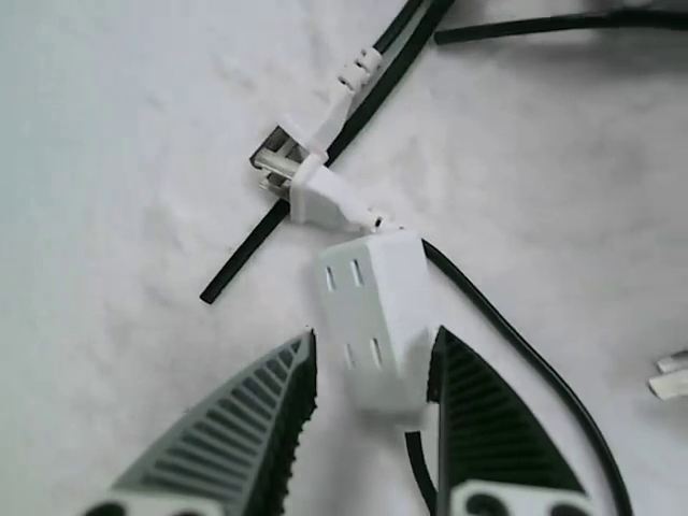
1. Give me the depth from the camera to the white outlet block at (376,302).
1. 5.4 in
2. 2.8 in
1
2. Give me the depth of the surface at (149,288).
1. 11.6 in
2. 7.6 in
2
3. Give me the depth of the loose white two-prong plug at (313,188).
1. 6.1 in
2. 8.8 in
1
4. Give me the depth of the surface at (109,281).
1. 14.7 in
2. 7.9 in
2
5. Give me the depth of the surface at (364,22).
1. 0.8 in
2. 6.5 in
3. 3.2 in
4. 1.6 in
2
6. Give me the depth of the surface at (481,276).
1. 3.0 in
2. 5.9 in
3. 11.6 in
2
